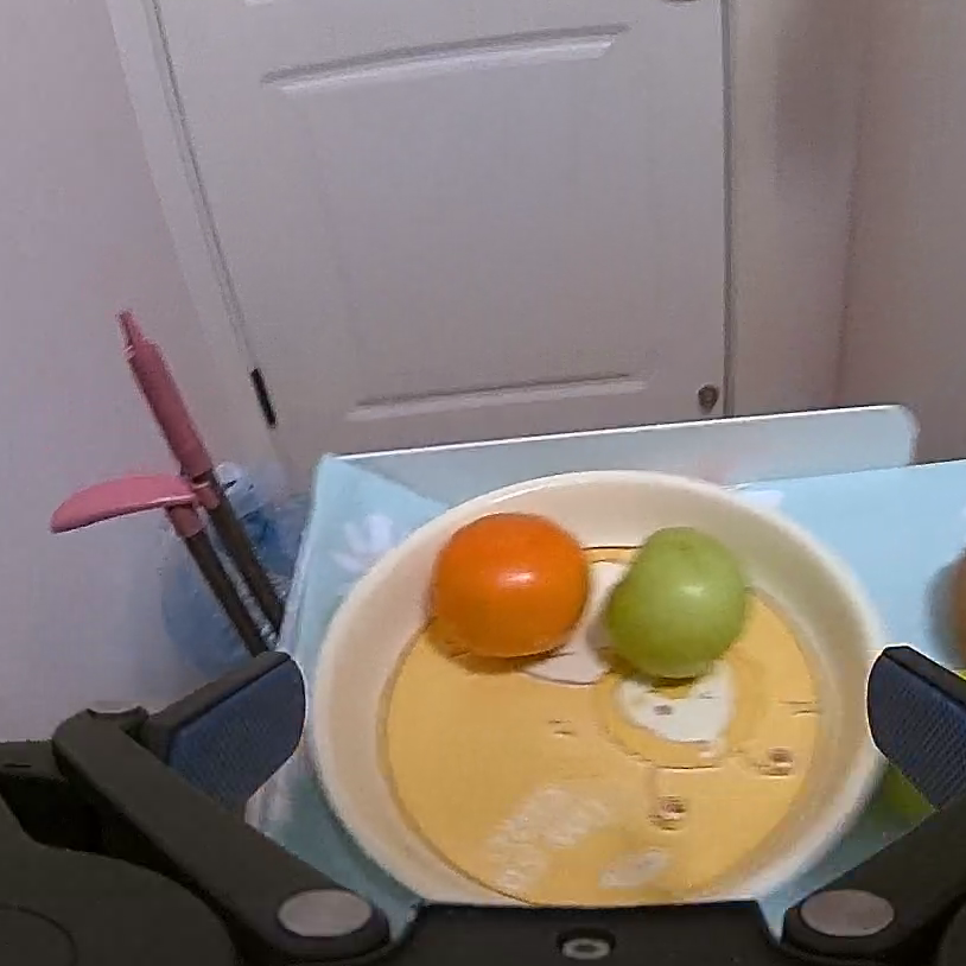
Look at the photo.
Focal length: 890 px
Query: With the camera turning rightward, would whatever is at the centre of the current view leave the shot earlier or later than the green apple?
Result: earlier
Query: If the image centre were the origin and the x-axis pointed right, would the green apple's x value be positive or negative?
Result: positive
